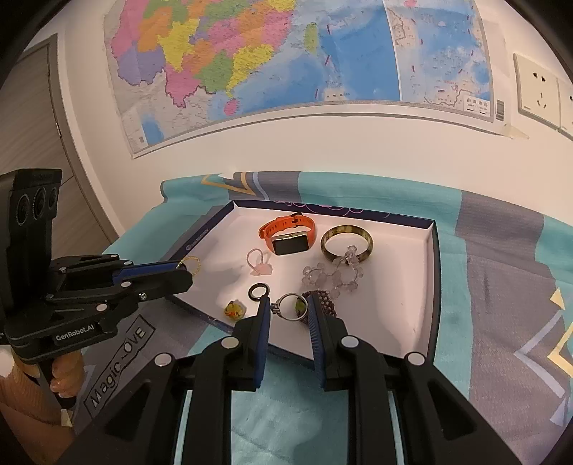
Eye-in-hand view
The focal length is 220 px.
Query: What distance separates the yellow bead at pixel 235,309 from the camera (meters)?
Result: 0.206
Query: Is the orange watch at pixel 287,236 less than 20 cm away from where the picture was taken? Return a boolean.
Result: False
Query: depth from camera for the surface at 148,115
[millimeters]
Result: 418
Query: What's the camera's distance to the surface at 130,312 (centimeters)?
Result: 10.6
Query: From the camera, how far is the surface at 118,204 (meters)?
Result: 0.959
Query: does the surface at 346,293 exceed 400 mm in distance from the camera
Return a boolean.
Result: False
